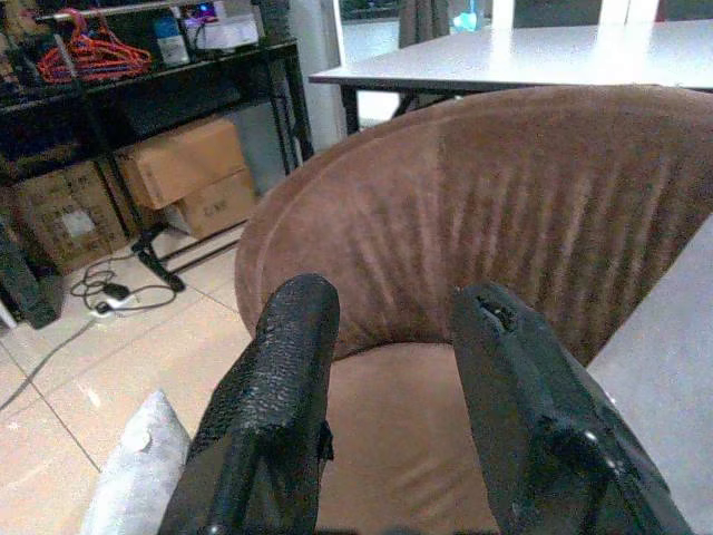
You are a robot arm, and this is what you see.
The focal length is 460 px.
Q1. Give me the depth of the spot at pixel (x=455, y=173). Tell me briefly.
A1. Maybe 654 millimeters.

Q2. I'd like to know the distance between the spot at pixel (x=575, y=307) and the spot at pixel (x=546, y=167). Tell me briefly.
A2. 183 millimeters or so.

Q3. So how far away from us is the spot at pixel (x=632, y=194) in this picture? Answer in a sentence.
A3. That's 531 millimeters.

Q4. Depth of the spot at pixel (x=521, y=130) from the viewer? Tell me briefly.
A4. Somewhere near 616 millimeters.

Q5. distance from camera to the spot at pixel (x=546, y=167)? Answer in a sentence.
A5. The depth is 593 millimeters.

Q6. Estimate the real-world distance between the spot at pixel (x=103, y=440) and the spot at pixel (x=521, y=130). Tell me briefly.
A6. Around 1176 millimeters, point to point.

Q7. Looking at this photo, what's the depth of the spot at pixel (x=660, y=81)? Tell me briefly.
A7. Roughly 623 millimeters from the viewpoint.

